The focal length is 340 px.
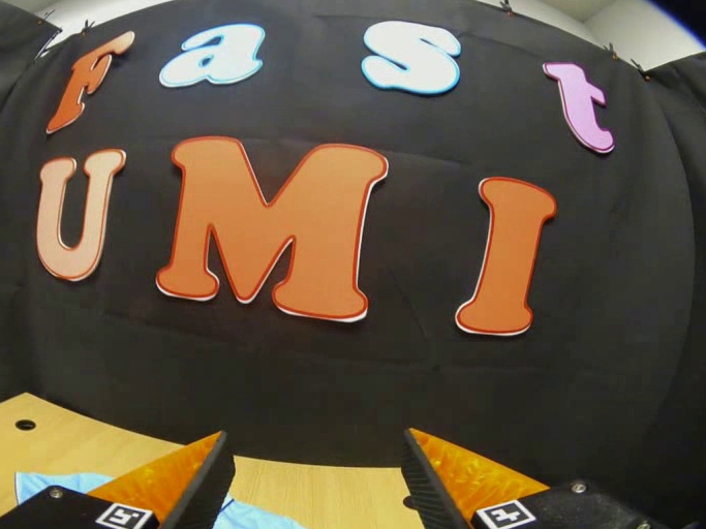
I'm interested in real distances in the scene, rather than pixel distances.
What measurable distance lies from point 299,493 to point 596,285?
28.43 inches

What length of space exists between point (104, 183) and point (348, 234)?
1.513 feet

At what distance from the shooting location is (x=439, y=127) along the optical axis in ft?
1.677

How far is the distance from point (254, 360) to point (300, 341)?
0.085 m

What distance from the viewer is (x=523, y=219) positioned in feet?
1.716

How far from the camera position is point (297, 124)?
1.619 feet

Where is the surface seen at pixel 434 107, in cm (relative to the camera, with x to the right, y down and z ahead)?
(15.0, -31.3, 51.1)

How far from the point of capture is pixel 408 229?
50.8 centimetres

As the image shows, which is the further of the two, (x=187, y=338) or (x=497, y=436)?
(x=497, y=436)

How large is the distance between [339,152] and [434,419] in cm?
55.4

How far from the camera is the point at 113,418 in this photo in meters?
0.487

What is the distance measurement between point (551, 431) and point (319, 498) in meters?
0.526

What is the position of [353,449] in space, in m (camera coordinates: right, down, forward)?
(0.010, 0.396, 0.536)

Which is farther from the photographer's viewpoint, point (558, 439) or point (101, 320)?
point (558, 439)

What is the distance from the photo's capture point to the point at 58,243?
0.462 metres

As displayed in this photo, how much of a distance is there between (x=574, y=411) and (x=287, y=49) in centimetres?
103.1

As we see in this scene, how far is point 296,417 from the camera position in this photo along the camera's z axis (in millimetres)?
517

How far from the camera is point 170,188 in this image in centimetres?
47.7

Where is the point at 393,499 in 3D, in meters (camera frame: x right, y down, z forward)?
(0.089, 0.467, 0.445)

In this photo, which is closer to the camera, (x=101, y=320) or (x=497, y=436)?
(x=101, y=320)

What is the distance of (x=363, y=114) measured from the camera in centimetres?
50.2
